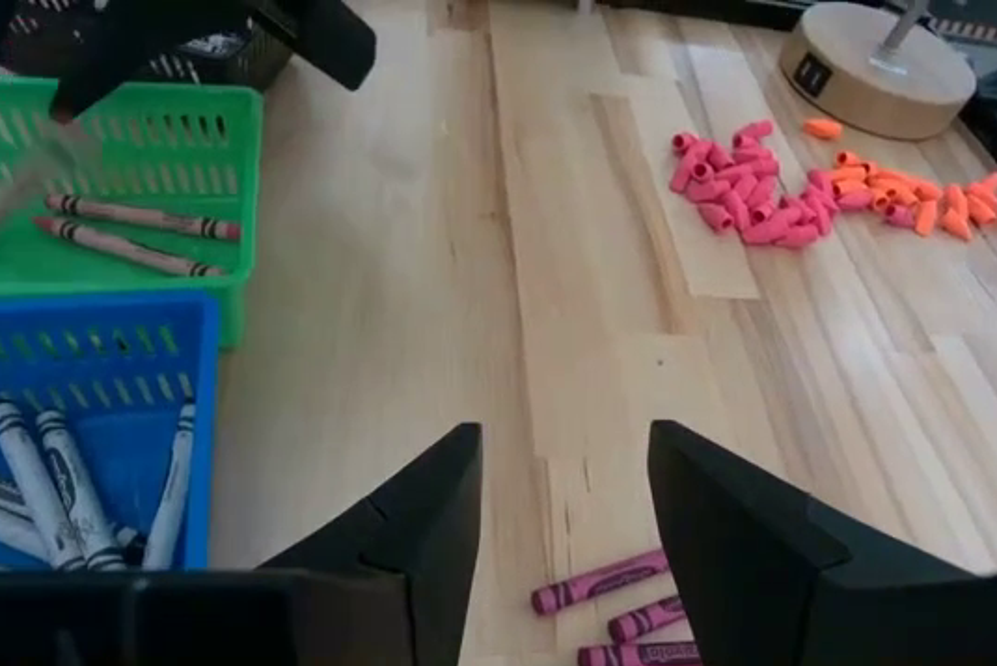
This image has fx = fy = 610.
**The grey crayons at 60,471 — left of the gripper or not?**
Yes.

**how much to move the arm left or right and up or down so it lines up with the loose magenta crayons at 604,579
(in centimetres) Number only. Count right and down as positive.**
[2.1, 10.4]

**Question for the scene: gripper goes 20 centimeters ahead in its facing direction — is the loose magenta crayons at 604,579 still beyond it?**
No.

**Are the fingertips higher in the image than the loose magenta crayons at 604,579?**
Yes.

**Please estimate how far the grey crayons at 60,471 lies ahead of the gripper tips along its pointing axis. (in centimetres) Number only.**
7.4

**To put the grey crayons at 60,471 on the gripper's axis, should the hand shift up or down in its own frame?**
down

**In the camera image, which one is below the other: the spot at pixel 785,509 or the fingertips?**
The spot at pixel 785,509.

